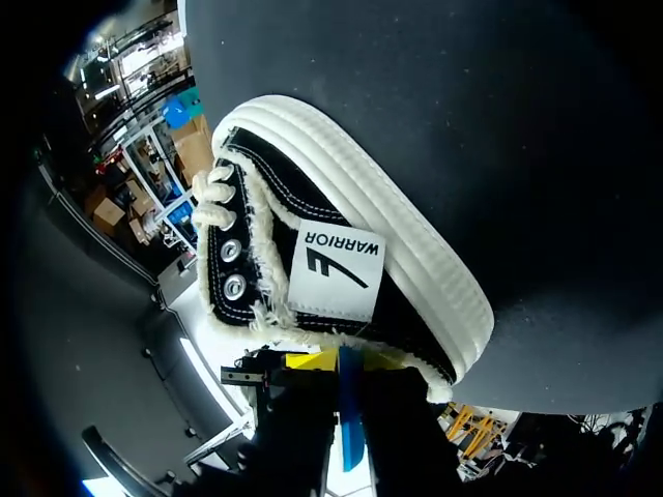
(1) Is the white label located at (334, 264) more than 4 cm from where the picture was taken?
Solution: yep
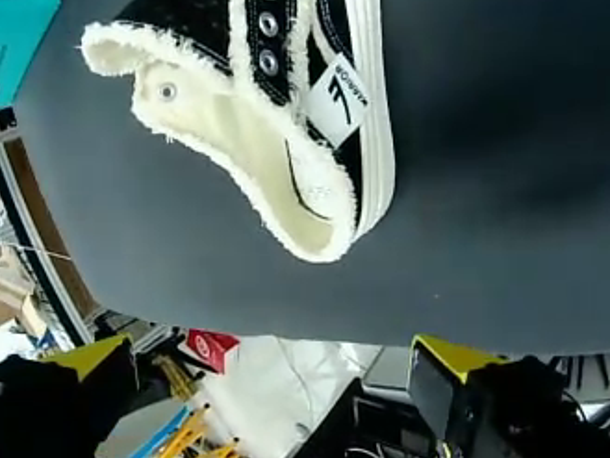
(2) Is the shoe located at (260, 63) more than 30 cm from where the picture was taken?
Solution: nope
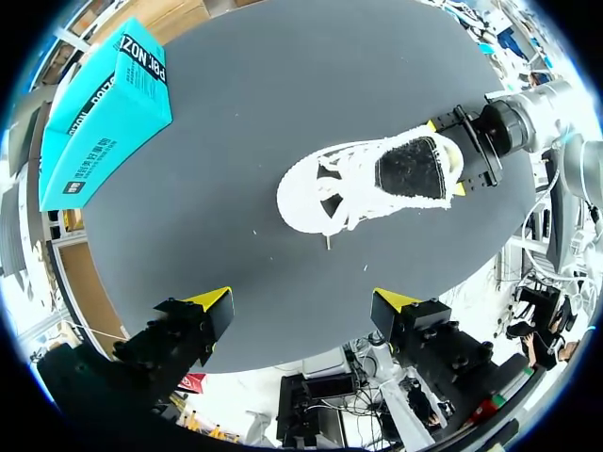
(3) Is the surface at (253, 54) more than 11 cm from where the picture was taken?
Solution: yep
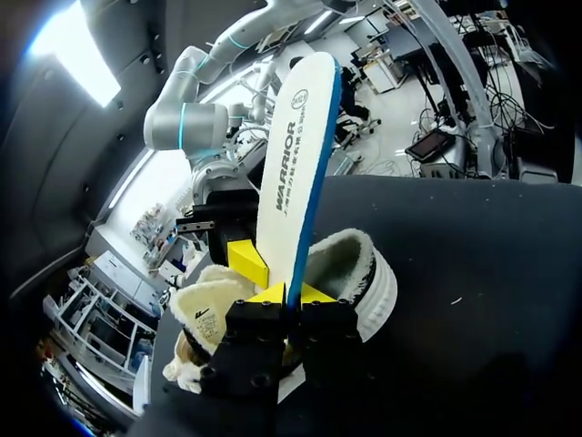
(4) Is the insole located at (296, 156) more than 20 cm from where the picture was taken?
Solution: nope
